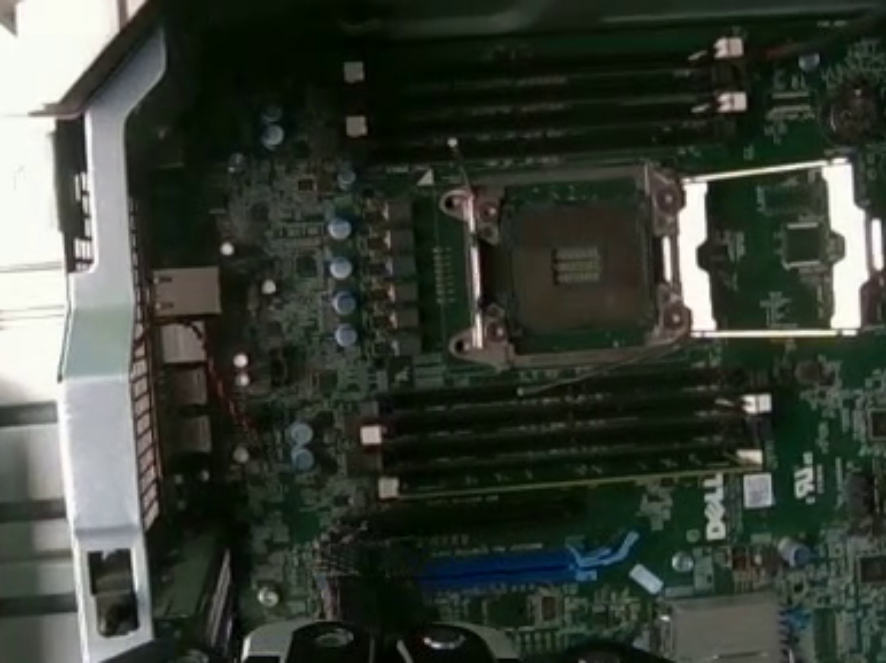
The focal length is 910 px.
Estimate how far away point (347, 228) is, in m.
0.345
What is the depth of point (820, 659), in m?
0.359
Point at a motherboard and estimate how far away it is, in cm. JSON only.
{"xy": [542, 326], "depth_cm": 35.2}
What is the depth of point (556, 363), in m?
0.353
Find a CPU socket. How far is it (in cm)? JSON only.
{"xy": [574, 246], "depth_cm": 35.2}
